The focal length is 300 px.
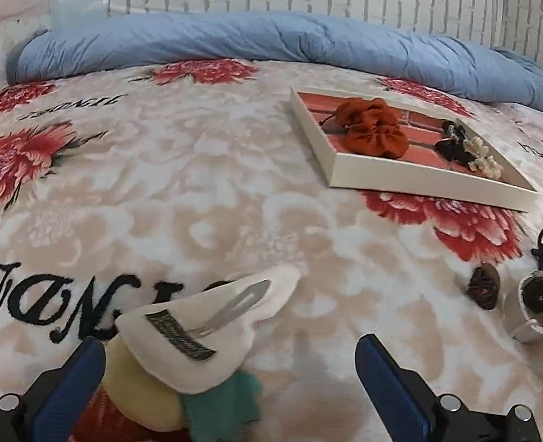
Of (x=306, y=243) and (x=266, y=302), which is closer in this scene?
(x=266, y=302)

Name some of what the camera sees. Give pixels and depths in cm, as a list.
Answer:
- blanket [179,196]: 25.0 cm
- felt hair clip [209,330]: 13.9 cm

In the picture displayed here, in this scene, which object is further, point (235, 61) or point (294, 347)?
point (235, 61)

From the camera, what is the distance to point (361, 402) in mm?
133

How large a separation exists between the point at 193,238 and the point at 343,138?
0.247m

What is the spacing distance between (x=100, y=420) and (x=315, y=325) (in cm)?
12.8

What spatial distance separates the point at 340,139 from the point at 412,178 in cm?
12.0

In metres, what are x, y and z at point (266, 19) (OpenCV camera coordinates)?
(0.007, -0.573, 0.731)

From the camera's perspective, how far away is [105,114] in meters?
0.410

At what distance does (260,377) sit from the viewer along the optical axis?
140 mm

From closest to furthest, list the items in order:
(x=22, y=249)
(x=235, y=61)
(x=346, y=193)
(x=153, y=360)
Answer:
(x=153, y=360) → (x=22, y=249) → (x=346, y=193) → (x=235, y=61)

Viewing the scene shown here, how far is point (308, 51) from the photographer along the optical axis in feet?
2.484

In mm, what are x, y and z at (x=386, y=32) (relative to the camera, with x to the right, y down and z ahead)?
(394, -619, 810)

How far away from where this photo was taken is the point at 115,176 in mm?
269

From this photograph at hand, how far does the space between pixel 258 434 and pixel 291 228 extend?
0.493 feet

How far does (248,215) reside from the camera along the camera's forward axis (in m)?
0.238

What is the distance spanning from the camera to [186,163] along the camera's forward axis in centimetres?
29.2

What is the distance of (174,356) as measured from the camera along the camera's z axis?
10.7 cm
